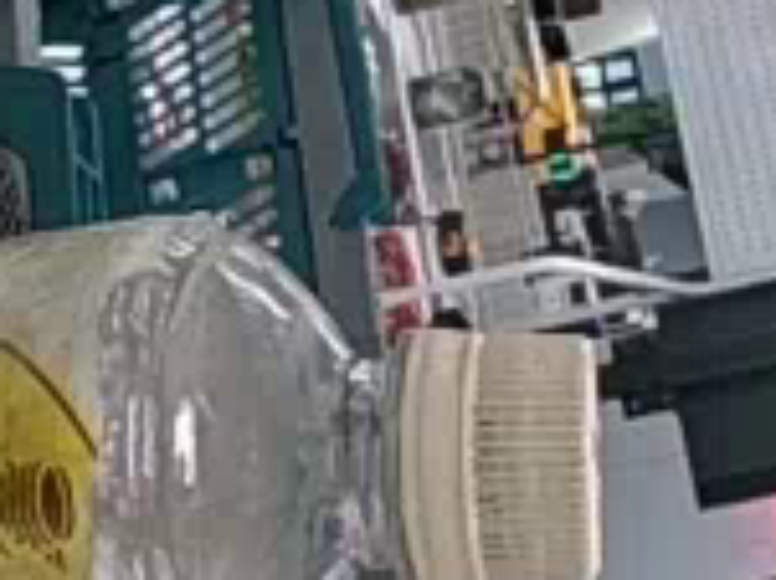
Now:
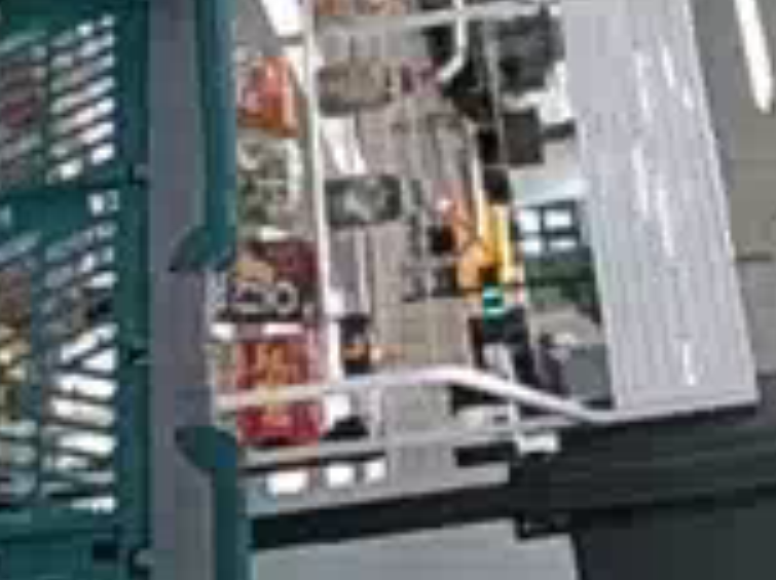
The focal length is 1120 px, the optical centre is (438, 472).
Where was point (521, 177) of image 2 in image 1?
[578, 29]
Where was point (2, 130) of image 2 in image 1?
[157, 107]
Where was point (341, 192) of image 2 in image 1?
[426, 90]
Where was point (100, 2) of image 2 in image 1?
out of view
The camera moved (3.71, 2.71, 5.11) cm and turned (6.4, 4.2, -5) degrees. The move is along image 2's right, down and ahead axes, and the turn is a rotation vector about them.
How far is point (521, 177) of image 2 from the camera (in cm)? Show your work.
In image 1: (578, 29)
Lens distortion: small
With the camera's turn undone = (578, 29) rotated by (-6.4, -4.2, 5) degrees = (523, 180)
Shift in y = 180 − 177 = 3 px, too small to triangulate
Estimated depth ≈ 924.6 cm
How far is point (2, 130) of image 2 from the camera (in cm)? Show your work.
In image 1: (157, 107)
Lens distortion: small
With the camera's turn undone = (157, 107) rotated by (-6.4, -4.2, 5) degrees = (106, 209)
Shift in x = 106 − 2 = 104 px
Pixels from centre = 106 − 438 = -332 px
Depth = (focal length × move right − pixels from centre × move ahead) ÷ shift = (1120 × 3.71 − (-332) × 5.11) ÷ 104 = (4155.2 − (-1696.52)) ÷ 104 = 5851.72 ÷ 104 = 56.3 cm
